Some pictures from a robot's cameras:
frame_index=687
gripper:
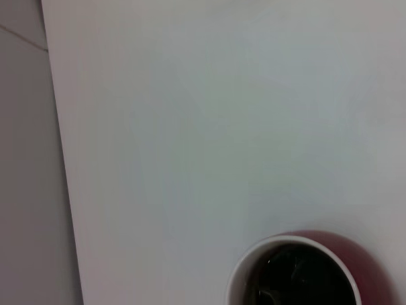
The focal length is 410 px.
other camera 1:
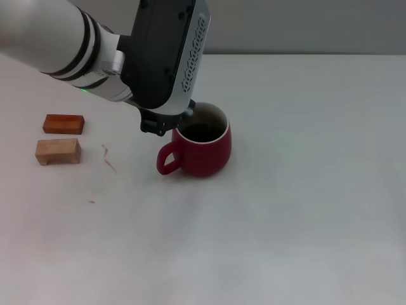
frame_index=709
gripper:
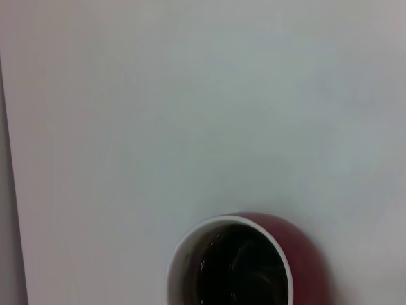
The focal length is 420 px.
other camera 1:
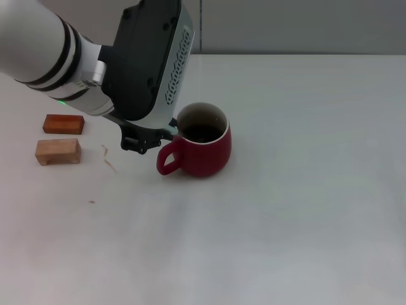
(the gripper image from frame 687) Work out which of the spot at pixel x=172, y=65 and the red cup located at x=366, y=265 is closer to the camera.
The red cup located at x=366, y=265.
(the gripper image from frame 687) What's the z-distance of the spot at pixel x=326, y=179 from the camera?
31.1 cm.
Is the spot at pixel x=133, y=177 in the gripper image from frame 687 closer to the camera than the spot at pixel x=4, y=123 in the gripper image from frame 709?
Yes.
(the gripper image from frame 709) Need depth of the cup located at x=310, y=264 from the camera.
29.5 cm.
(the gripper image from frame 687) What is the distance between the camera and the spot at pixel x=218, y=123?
37.3 cm.
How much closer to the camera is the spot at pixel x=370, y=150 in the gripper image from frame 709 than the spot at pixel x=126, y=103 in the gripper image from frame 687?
14.7 cm.
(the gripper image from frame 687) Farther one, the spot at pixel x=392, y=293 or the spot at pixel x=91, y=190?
The spot at pixel x=91, y=190.
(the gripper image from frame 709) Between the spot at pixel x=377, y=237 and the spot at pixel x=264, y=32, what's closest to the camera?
The spot at pixel x=377, y=237.
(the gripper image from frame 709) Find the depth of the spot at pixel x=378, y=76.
30.1 cm.
